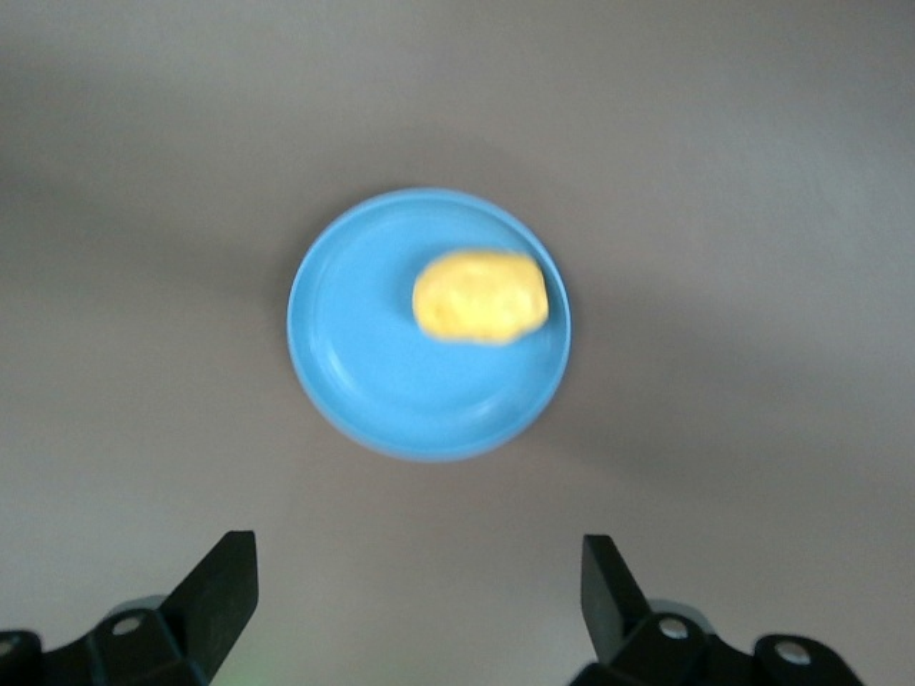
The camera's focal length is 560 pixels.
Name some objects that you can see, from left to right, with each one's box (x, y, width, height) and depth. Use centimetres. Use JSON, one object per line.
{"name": "blue plate", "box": [287, 189, 283, 273], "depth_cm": 40.6}
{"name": "yellow sponge", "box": [413, 252, 136, 92], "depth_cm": 34.9}

